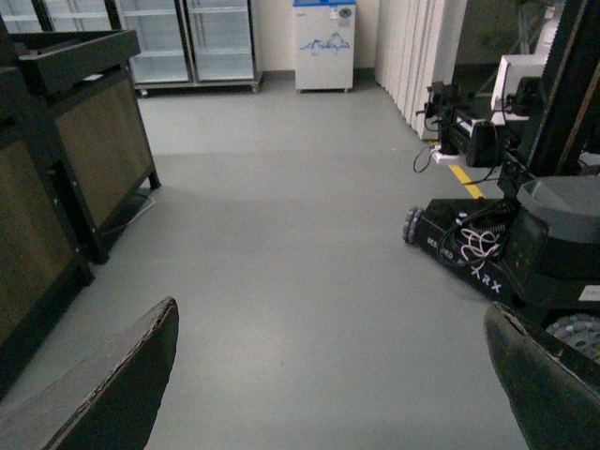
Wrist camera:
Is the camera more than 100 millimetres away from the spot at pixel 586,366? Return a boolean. False
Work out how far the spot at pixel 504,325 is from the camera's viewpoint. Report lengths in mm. Approx. 90 millimetres.
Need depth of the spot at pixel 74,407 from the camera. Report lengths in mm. Approx. 63 millimetres.
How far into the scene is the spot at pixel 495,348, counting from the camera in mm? Approx. 94 millimetres.
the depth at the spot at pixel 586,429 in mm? Approx. 68 millimetres.
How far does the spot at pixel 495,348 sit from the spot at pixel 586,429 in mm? Approx. 27 millimetres.
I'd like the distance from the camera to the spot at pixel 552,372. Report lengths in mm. Approx. 75 millimetres.
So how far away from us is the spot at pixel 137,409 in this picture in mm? Approx. 79 millimetres.
